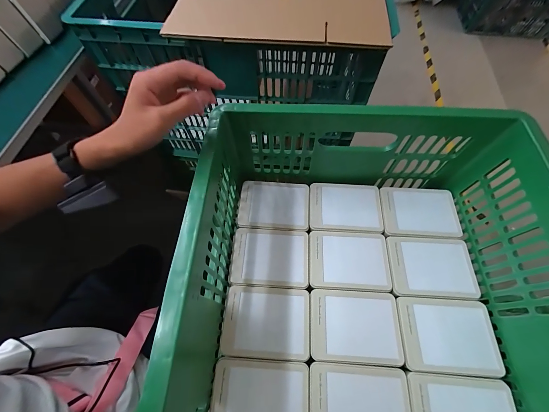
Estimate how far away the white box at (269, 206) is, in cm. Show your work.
Endpoints: (238, 203), (308, 207)
True size ~ 14.0 cm
Apparent size = sqrt((308 - 238)**2 + (207 - 203)**2) = 70 px
Focal length ~ 240 px
Depth = focal length * true size / apparent size = 240 * 14.0 / 70 = 48.0 cm
